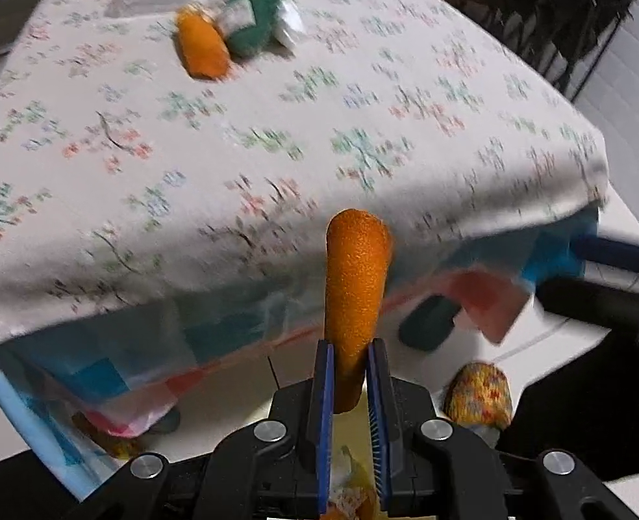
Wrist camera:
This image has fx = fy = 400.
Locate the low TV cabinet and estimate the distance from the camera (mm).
no low TV cabinet in this image
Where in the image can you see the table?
(282, 142)
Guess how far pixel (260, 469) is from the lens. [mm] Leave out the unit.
70
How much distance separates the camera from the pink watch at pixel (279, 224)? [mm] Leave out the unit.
not in frame
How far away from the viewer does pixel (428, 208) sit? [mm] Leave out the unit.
220
